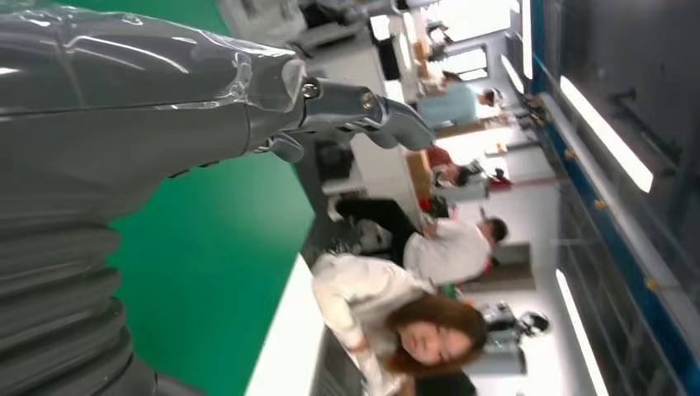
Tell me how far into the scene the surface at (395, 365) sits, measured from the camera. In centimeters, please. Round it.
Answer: 113
